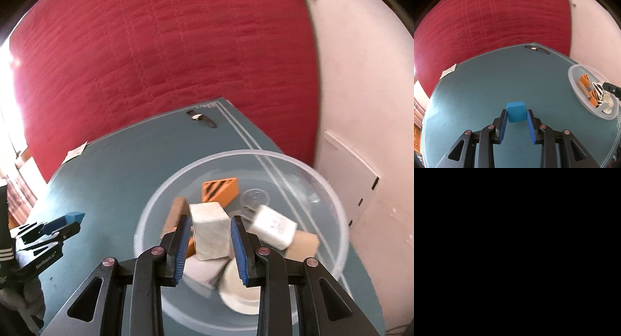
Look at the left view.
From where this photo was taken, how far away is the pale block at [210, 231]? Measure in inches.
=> 4.5
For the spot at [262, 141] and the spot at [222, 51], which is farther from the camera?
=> spot at [222, 51]
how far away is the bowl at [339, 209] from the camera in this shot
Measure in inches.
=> 4.9
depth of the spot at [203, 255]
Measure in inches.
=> 4.9
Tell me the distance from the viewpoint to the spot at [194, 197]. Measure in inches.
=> 8.8
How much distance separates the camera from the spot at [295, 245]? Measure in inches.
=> 5.1
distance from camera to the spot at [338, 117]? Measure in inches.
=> 22.1
